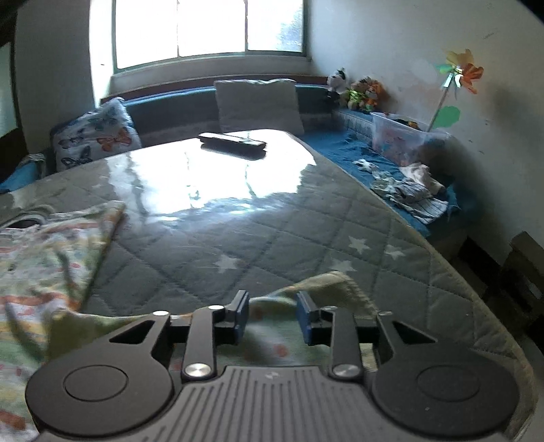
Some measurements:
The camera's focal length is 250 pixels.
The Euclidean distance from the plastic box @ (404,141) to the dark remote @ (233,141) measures 107 centimetres.
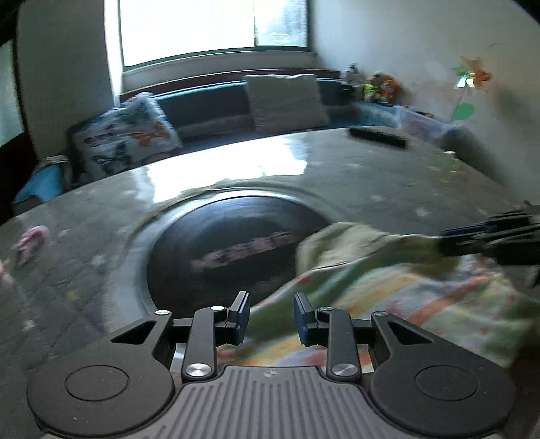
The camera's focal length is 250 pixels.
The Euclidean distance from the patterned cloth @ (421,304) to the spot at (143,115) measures 169 centimetres.
